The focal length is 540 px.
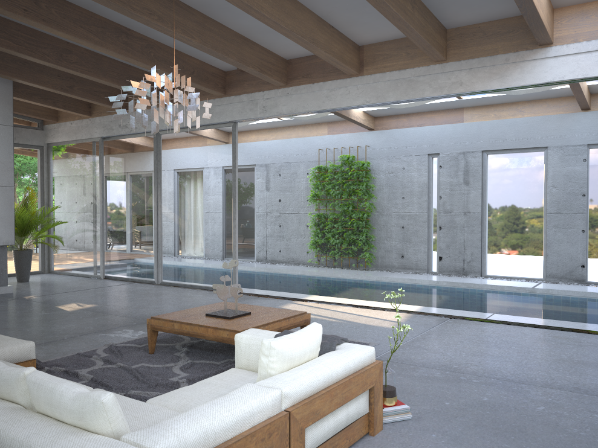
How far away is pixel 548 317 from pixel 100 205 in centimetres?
801

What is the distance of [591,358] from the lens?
479cm

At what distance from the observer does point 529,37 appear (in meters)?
5.94

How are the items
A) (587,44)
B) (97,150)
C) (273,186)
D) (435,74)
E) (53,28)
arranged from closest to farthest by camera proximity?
(587,44)
(53,28)
(435,74)
(97,150)
(273,186)

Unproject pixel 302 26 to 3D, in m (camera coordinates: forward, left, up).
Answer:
(5.97, -0.04, 2.20)

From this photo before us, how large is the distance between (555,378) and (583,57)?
11.4ft

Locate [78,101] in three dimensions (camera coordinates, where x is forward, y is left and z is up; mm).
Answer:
(10103, 4153, 2305)

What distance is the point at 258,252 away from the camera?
1359 centimetres

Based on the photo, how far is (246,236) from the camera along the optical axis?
13891mm

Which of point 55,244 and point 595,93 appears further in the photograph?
point 55,244

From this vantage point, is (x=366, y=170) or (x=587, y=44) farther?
(x=366, y=170)

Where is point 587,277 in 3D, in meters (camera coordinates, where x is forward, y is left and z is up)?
(9.52, -5.13, -0.95)

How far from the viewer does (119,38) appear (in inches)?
266

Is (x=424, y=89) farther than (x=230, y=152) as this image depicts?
No

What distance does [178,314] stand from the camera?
499cm

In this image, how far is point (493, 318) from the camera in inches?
259

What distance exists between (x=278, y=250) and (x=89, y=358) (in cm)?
862

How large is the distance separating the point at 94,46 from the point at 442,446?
5900mm

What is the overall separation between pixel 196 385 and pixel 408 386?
66.8 inches

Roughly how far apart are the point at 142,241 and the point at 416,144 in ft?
19.2

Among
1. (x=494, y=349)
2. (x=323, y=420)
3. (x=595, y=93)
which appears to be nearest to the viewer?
(x=323, y=420)

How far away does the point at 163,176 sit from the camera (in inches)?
374

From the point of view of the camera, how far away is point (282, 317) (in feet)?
16.0
